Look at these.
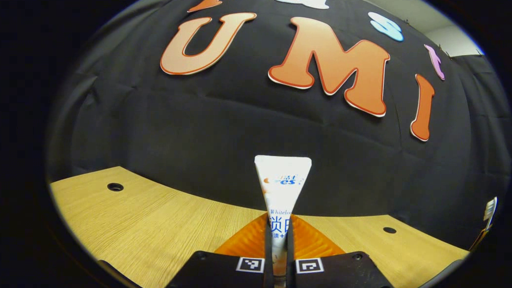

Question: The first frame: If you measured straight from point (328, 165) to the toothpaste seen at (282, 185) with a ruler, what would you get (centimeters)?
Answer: 35.8

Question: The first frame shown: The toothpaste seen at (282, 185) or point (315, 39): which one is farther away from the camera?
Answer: point (315, 39)

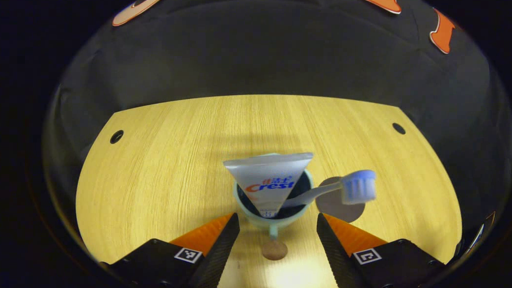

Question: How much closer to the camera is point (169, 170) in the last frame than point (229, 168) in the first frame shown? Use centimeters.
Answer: 13.7

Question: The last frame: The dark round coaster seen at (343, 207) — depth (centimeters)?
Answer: 23.3

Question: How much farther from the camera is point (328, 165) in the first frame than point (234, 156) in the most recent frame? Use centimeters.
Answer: 9.0

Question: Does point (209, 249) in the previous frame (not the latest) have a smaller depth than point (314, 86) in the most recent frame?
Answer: Yes.

